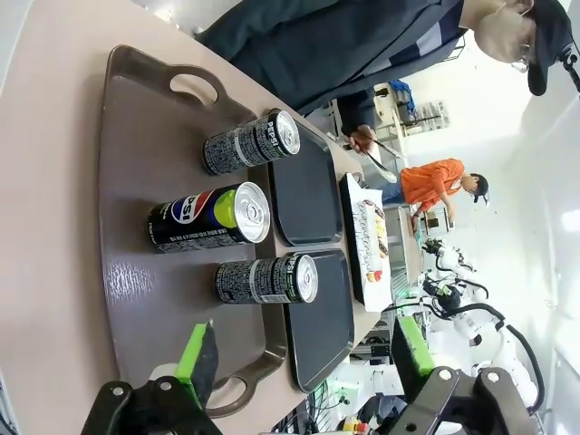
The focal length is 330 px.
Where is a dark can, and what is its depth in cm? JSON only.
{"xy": [286, 280], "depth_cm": 33.0}
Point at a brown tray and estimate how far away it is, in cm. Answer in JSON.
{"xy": [156, 127], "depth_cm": 33.9}
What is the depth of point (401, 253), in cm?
259.0
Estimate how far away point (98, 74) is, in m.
0.271
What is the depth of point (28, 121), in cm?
20.3
